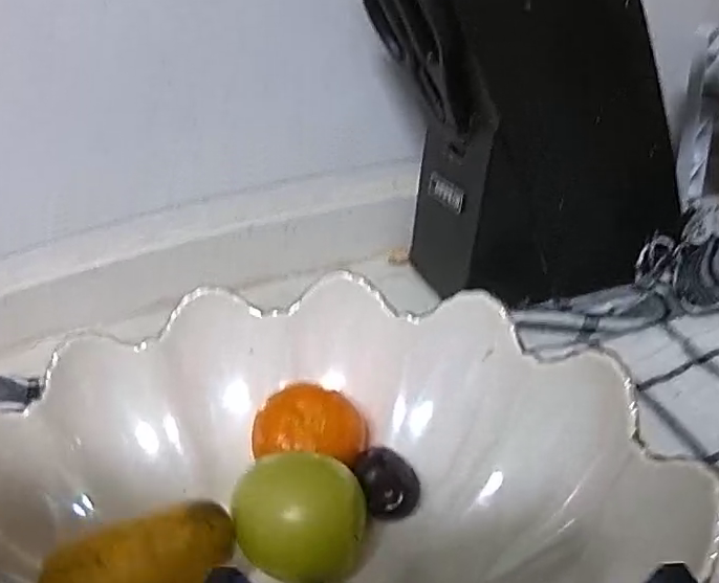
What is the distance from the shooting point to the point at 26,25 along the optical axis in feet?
1.100

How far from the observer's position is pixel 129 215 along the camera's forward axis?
1.355ft

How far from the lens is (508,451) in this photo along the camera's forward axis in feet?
0.782

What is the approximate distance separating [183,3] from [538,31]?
20.9 cm

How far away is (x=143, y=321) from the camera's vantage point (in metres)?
0.420

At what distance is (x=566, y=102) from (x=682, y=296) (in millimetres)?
141

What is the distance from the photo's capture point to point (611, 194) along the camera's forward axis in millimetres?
355

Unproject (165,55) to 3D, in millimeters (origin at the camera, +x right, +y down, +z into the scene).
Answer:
(-122, -148, 371)

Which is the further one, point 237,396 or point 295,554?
point 237,396

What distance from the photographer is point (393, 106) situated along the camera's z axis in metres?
0.427

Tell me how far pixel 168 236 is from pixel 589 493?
313 millimetres

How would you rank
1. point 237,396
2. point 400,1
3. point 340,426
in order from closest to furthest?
point 340,426
point 237,396
point 400,1

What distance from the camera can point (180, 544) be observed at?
187mm

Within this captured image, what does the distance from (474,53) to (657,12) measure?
176 millimetres

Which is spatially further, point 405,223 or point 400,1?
point 405,223

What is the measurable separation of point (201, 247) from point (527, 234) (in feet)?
0.682

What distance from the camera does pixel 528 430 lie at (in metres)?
0.234

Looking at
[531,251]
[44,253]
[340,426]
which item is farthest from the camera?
[44,253]

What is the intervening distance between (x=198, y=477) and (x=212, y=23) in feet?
0.874

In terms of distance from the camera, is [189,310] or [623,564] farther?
[189,310]

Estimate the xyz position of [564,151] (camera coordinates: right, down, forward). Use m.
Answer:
(0.108, -0.079, 0.333)

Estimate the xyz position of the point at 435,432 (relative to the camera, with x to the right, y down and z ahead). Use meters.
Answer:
(0.031, 0.057, 0.257)

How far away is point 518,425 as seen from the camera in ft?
0.781
